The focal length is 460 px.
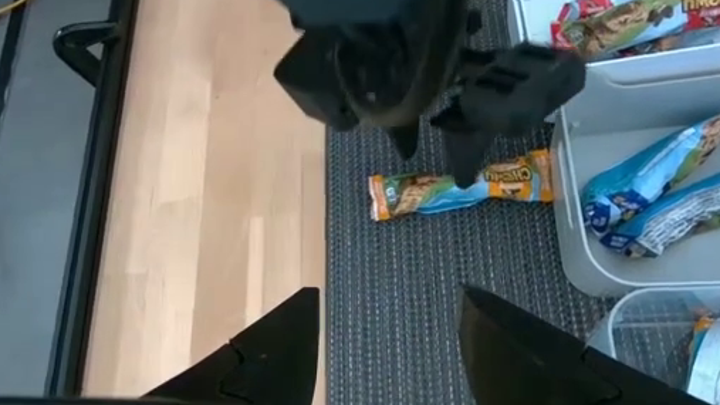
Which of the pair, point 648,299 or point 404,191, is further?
point 404,191

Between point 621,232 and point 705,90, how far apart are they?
0.358 feet

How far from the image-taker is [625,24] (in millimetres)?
345

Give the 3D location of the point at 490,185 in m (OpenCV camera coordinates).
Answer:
(0.096, -0.012, 0.347)

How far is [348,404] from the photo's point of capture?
341mm

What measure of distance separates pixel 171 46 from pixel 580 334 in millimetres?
486

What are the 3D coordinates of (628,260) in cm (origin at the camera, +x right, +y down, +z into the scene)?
(18.9, 4.2, 33.3)

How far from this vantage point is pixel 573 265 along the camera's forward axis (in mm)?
322

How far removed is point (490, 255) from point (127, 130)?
38.2cm

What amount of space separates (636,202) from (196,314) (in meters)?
0.35

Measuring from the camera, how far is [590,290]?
0.32 meters

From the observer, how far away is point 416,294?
0.36 meters

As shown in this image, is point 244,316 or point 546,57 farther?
point 244,316

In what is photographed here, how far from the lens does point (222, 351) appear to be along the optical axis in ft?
0.23

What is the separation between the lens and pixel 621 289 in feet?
0.94

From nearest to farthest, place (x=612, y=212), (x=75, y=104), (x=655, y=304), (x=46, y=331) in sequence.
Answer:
1. (x=655, y=304)
2. (x=612, y=212)
3. (x=46, y=331)
4. (x=75, y=104)

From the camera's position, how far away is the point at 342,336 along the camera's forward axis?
0.36 m
